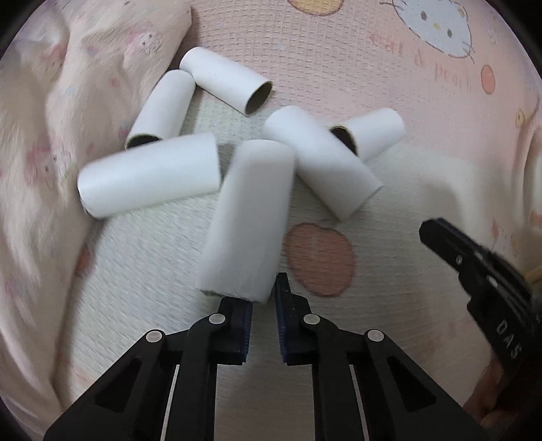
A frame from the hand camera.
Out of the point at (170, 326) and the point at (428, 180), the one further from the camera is the point at (428, 180).
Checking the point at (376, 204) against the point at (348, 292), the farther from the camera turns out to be the point at (376, 204).
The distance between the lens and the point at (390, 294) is 15.5 cm.
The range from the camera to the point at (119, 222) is 14.8 cm.
